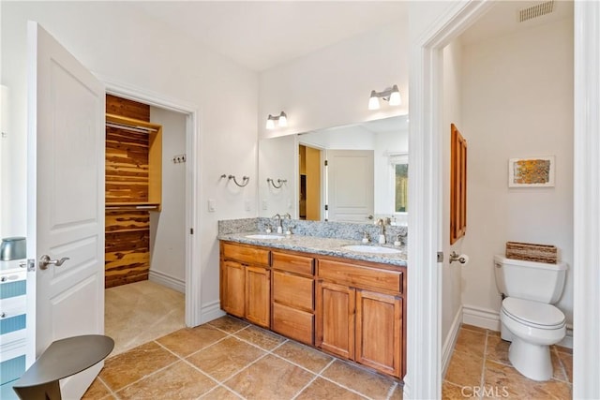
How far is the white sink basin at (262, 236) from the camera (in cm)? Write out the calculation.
Edges: (245, 236), (283, 237)
Real size ≈ 39.7 cm
Size in pixels = √((283 - 245)² + (237 - 236)²) = 38 px
Focal length ≈ 280 px
Distance = focal length × real size / size in pixels = 280 × 39.7 / 38 = 292.5 cm
